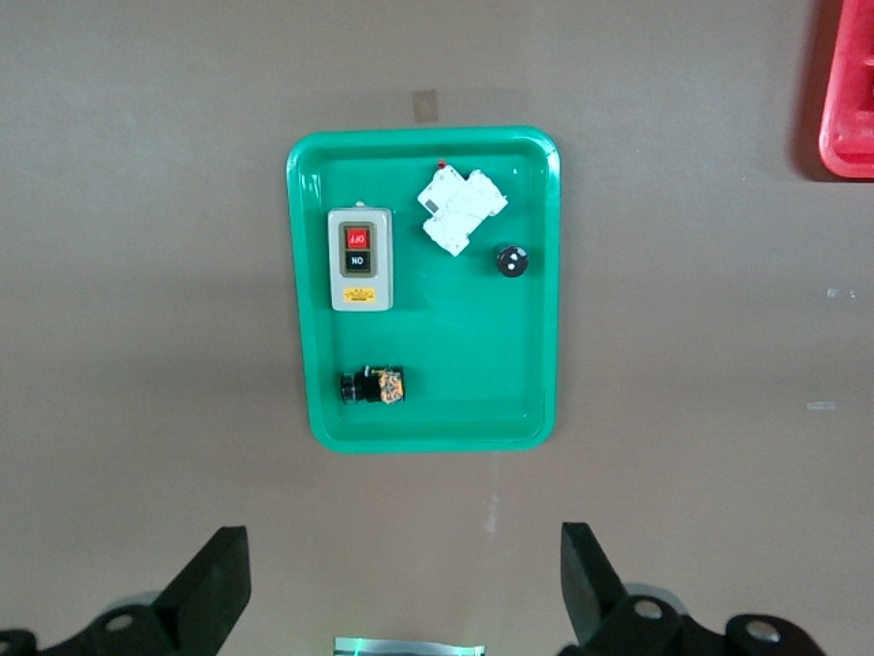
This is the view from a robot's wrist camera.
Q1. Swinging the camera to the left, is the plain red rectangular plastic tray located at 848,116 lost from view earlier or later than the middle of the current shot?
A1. earlier

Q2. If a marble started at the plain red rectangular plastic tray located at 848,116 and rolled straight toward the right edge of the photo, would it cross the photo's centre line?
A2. no

